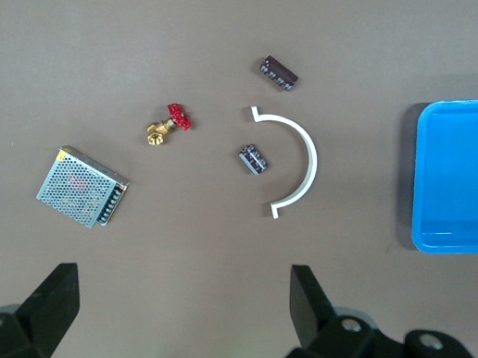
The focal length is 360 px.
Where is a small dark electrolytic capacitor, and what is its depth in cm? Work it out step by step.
Position in the image: (254, 158)
Opposite edges: (244, 148), (263, 171)
Size in the image = sqrt((263 - 244)^2 + (171 - 148)^2) = 30 px
Physical size: about 5.2 cm
Distance = focal length * physical size / size in the image = 360 * 5.2 / 30 = 62.4 cm
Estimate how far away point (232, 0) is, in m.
0.60
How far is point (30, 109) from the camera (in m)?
0.63
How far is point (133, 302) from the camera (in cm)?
68.2
